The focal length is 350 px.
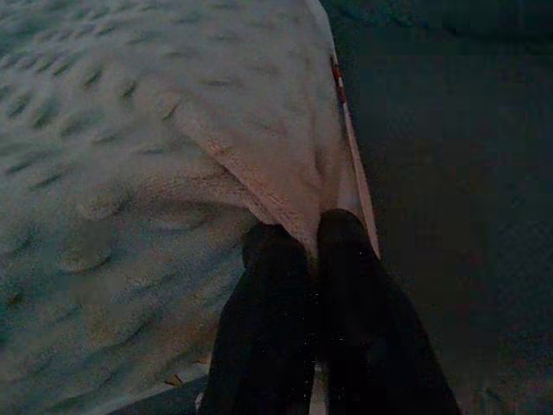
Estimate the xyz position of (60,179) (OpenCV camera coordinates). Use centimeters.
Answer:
(-5.7, -0.6, 9.1)

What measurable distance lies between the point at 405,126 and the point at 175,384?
0.162 m

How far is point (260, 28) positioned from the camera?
128mm

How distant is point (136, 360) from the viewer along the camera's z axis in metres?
0.098

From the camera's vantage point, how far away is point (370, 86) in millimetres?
200

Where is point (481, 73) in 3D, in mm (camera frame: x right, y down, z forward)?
(123, -78, 206)

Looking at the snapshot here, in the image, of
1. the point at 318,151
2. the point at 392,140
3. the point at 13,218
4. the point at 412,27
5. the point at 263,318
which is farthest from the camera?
the point at 412,27

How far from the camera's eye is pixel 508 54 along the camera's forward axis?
21.5cm

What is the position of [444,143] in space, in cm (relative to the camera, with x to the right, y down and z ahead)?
(8.9, -3.2, 18.3)

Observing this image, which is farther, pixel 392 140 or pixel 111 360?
pixel 392 140

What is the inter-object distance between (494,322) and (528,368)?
27 millimetres

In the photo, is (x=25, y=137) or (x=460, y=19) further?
(x=460, y=19)

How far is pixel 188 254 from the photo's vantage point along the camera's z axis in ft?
0.307

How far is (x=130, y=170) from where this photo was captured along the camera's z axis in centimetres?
8.9

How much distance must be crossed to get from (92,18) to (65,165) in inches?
2.94

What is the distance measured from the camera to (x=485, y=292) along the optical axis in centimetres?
16.1

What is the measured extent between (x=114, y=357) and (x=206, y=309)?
2.9cm

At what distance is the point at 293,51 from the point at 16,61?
106 millimetres

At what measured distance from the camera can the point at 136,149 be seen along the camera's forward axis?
93 millimetres

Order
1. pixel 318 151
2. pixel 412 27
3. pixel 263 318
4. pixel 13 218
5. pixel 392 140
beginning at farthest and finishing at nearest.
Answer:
pixel 412 27
pixel 392 140
pixel 318 151
pixel 13 218
pixel 263 318

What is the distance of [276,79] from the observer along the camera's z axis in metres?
0.115

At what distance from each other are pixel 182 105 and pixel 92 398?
0.087 metres
